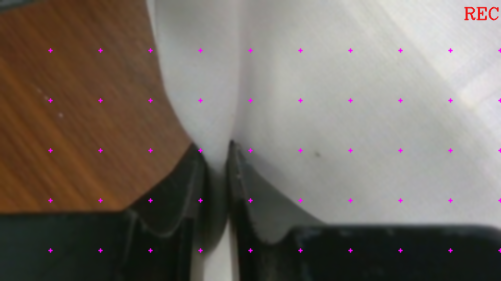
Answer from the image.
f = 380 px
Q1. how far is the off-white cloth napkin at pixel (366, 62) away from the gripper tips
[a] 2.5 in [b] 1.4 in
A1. a

